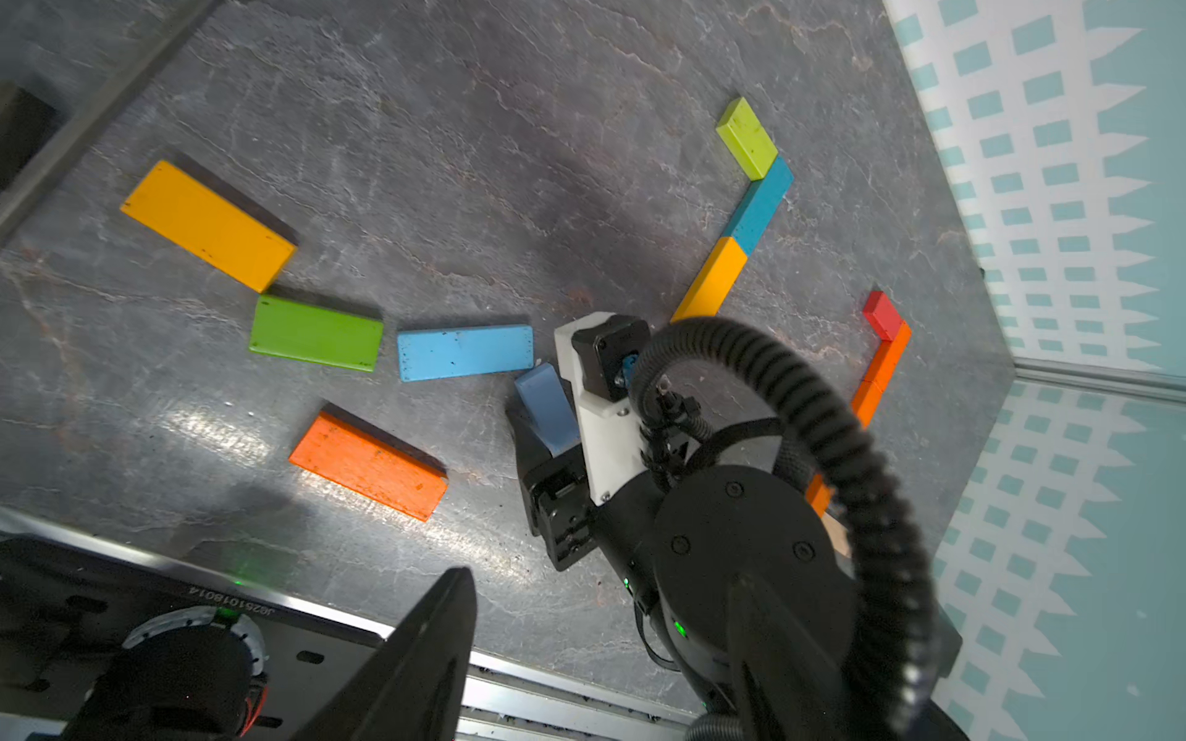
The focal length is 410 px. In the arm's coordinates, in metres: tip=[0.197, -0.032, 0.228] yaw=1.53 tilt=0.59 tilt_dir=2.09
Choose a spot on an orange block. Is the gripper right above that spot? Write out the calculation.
Orange block: pixel (335, 451)
Going straight down, the gripper lands at: (439, 389)
Error right in the image ~ -0.063 m
Error up in the image ~ -0.026 m
Image right, in the arm's axes = (cos(yaw), sin(yaw)) = (cos(1.53), sin(1.53)) = (0.041, 0.999)
Image up, in the arm's axes = (-sin(yaw), cos(yaw)) = (-0.999, 0.041)
Move = error right * image right + error up * image up = -0.063 * (0.041, 0.999) + (-0.026) * (-0.999, 0.041) = (0.023, -0.064) m
Goal = tip + move = (0.197, -0.032) + (0.023, -0.064) = (0.220, -0.096) m
Distance to move = sqrt(0.023**2 + (-0.064)**2) = 0.068 m
Lined up (within 0.02 m)? 0.068 >= 0.02, so no
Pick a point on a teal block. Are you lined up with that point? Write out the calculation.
Teal block: pixel (747, 225)
Going straight down, the gripper lands at: (439, 389)
Error right in the image ~ 0.269 m
Error up in the image ~ 0.114 m
Image right, in the arm's axes = (cos(yaw), sin(yaw)) = (cos(1.53), sin(1.53)) = (0.041, 0.999)
Image up, in the arm's axes = (-sin(yaw), cos(yaw)) = (-0.999, 0.041)
Move = error right * image right + error up * image up = 0.269 * (0.041, 0.999) + 0.114 * (-0.999, 0.041) = (-0.103, 0.273) m
Goal = tip + move = (0.197, -0.032) + (-0.103, 0.273) = (0.094, 0.241) m
Distance to move = sqrt((-0.103)**2 + 0.273**2) = 0.292 m
Lined up (within 0.02 m)? 0.292 >= 0.02, so no
